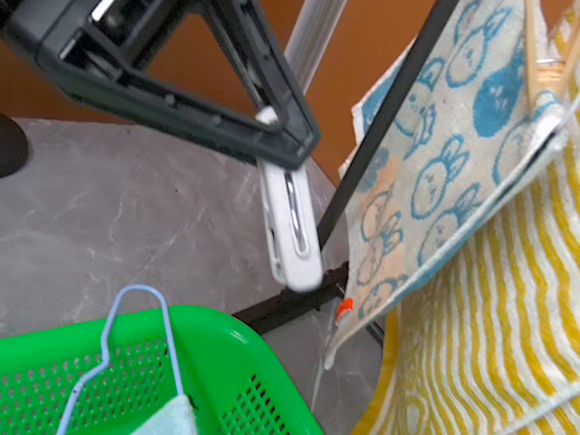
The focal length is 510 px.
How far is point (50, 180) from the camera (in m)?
0.57
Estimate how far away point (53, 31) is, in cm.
13.1
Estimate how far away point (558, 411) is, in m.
0.29
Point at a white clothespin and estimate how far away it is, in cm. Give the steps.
Position in the image: (293, 241)
Endpoints: (281, 167), (301, 291)
Apparent size = sqrt((301 - 281)^2 + (291 - 167)^2) = 126 px
Real size: about 3.9 cm
Distance = focal length * real size / apparent size = 510 * 3.9 / 126 = 15.8 cm
